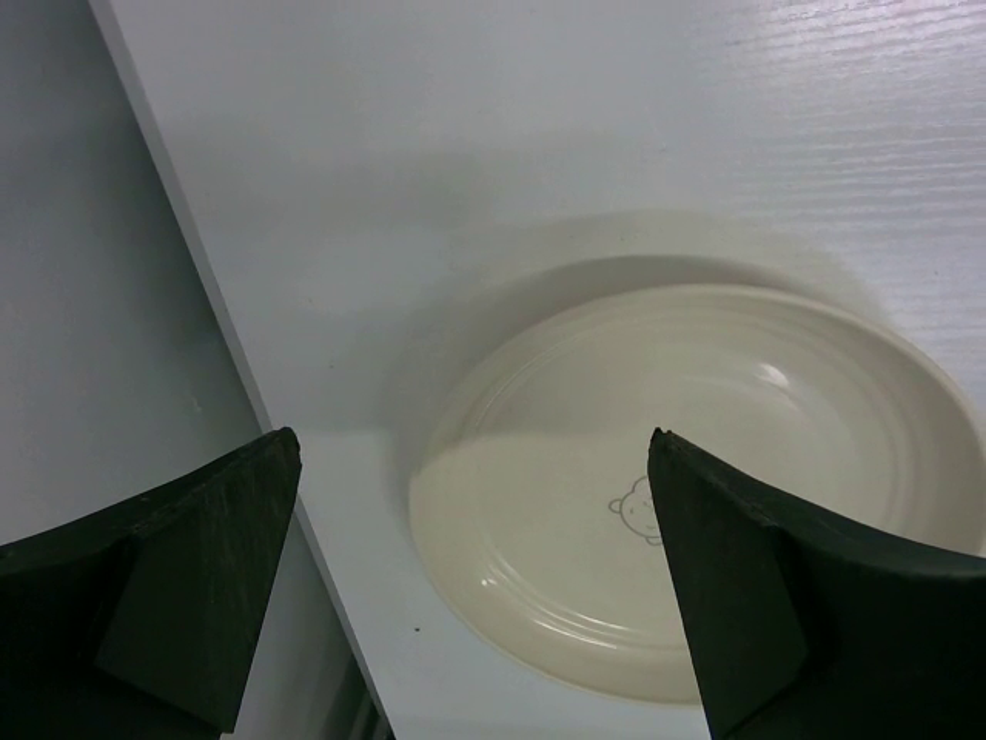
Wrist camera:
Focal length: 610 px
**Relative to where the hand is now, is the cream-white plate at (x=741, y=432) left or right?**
right

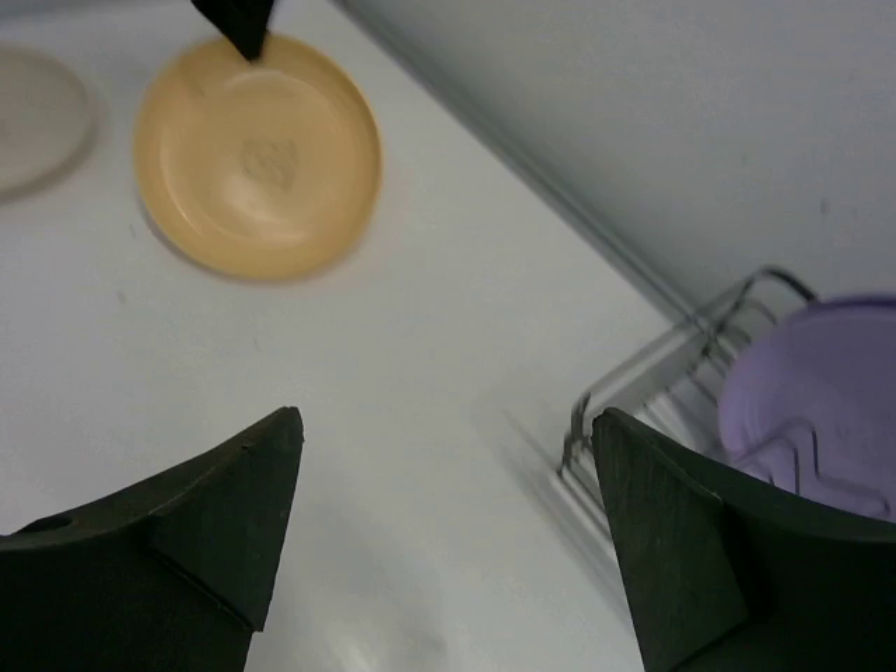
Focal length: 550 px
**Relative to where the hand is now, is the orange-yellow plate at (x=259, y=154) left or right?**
left

